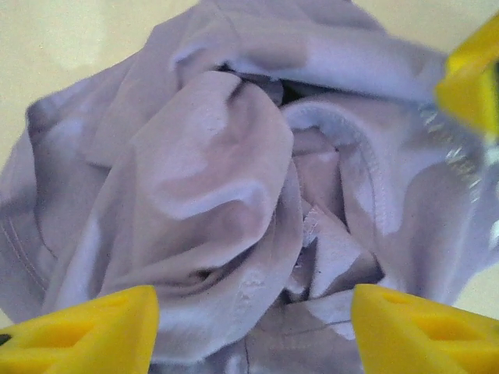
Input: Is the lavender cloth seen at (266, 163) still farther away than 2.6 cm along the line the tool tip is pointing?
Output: Yes
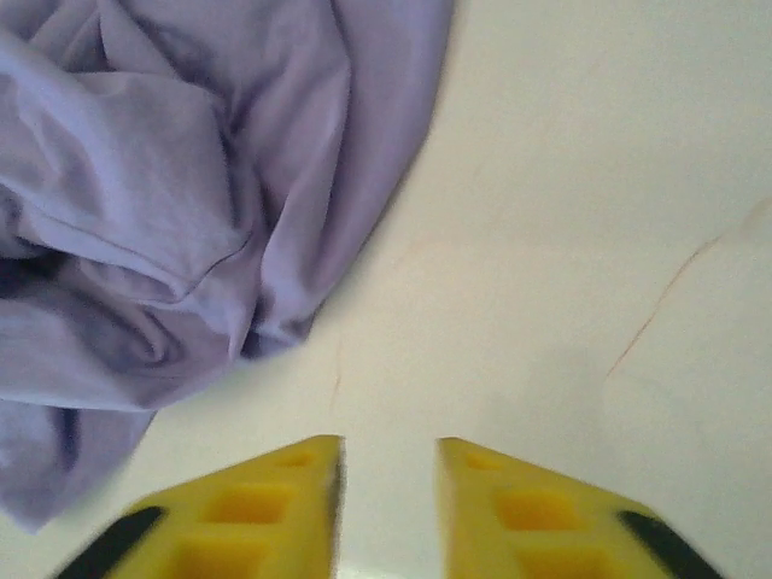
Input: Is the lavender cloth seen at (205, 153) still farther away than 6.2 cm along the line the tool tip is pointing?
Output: Yes
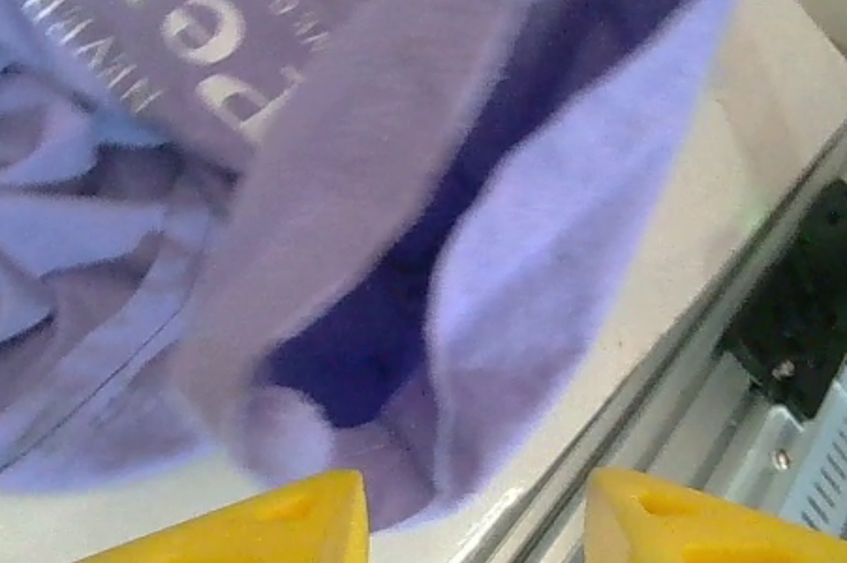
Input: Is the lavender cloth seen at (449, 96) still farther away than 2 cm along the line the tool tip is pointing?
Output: Yes
